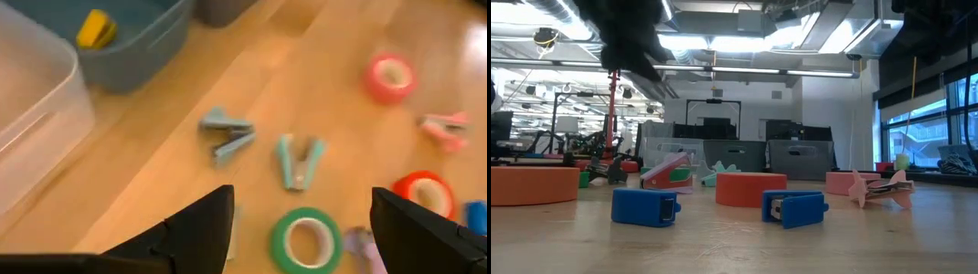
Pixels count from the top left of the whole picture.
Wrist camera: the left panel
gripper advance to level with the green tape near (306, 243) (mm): 132
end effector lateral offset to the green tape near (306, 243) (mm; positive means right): 20
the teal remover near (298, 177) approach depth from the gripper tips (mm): 164
